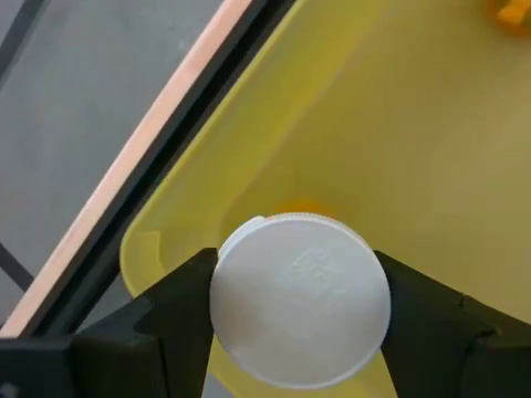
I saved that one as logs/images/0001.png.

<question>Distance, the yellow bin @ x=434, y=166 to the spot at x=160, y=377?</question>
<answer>15.3 cm</answer>
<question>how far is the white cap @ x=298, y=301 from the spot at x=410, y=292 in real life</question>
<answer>2.5 cm</answer>
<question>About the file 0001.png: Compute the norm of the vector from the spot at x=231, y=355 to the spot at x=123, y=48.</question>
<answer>114.6 cm</answer>
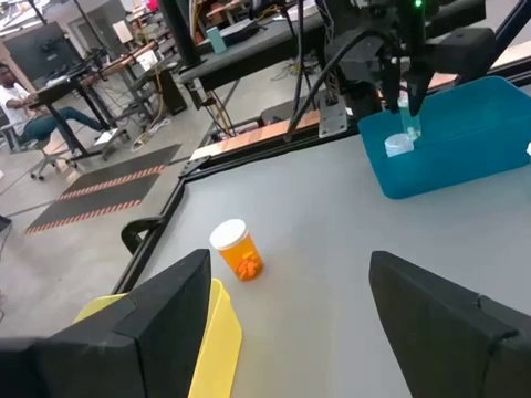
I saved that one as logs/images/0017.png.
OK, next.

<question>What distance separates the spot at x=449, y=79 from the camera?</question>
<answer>64.3 cm</answer>
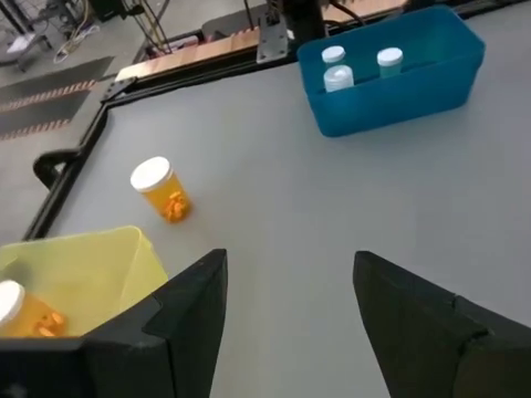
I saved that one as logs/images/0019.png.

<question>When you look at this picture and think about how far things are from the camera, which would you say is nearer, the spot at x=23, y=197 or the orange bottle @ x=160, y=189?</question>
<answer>the orange bottle @ x=160, y=189</answer>
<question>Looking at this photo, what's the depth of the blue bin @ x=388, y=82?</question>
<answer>38.4 cm</answer>
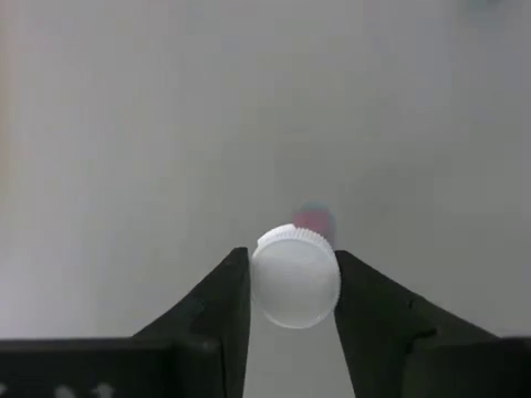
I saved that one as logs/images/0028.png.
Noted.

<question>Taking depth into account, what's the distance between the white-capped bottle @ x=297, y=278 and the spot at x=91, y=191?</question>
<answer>15.7 cm</answer>
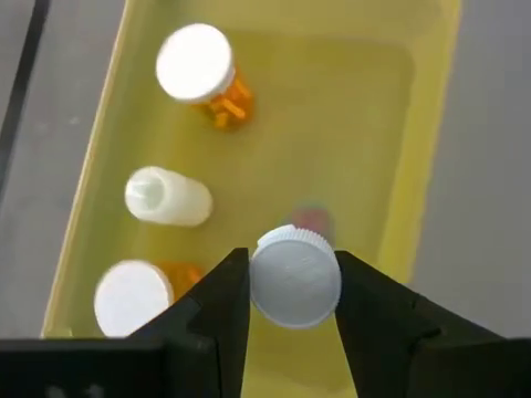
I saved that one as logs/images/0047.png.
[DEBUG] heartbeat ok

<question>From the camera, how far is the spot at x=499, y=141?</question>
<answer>23.1 cm</answer>
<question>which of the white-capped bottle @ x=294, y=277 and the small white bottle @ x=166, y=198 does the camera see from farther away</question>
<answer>the small white bottle</answer>
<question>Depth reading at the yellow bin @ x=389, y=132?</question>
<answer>24.8 cm</answer>
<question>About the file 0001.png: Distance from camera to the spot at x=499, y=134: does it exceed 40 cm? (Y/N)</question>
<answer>N</answer>
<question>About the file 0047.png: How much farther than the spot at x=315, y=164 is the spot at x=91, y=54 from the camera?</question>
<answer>4.8 cm</answer>
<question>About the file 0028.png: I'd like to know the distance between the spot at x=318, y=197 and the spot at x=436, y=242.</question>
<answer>6.5 cm</answer>
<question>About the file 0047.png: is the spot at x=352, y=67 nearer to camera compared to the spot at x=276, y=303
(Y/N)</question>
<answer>N</answer>
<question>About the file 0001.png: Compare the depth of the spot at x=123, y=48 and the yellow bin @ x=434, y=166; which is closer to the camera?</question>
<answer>the yellow bin @ x=434, y=166</answer>
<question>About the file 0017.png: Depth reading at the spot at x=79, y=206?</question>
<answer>347.9 cm</answer>
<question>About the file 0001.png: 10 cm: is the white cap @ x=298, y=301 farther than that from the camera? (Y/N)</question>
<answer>N</answer>
